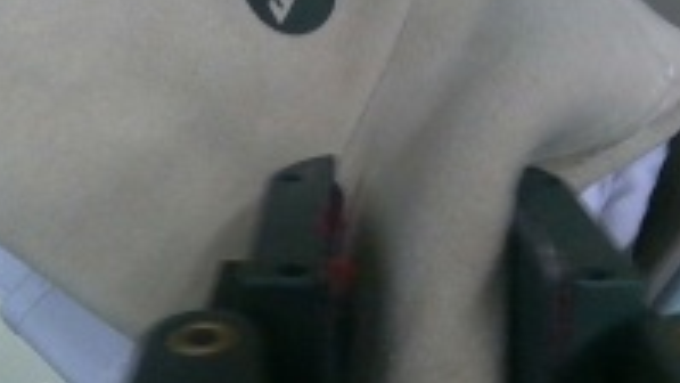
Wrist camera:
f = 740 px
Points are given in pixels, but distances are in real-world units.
Operator: Please estimate how far point (551, 285) lies from point (210, 152). Reply in plain English.
Robot: Estimated: 2.2 in.
Operator: What is the distance between the camera and point (630, 316)? Reply in plain English.
Robot: Approximately 2.9 in.
Operator: Say how much deeper point (678, 155) sits than point (551, 285). Reply in plain English.
Robot: It's 1.5 in farther away.
Operator: Estimate how far from the lens point (586, 278) is. Reply in plain English.
Robot: The depth is 2.9 in.
